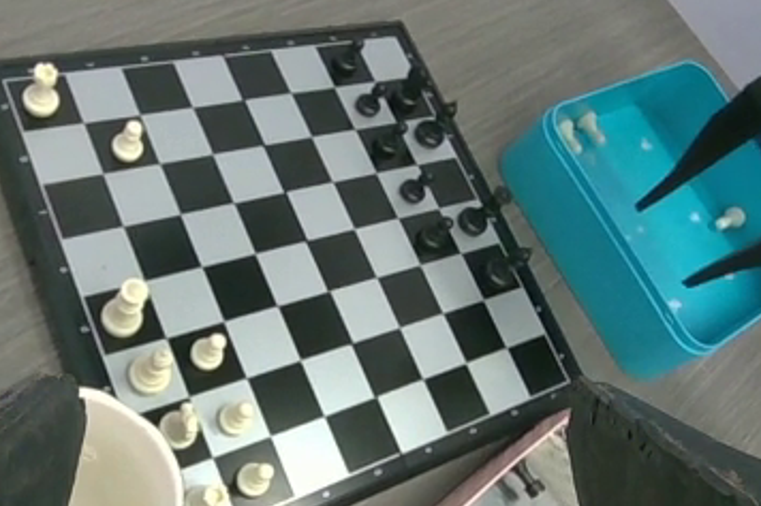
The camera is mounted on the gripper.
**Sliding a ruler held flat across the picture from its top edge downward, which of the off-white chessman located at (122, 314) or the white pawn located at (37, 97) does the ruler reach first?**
The white pawn.

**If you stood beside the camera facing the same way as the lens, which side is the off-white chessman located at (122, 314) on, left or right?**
Left.

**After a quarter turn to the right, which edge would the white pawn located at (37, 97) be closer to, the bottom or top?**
Top.

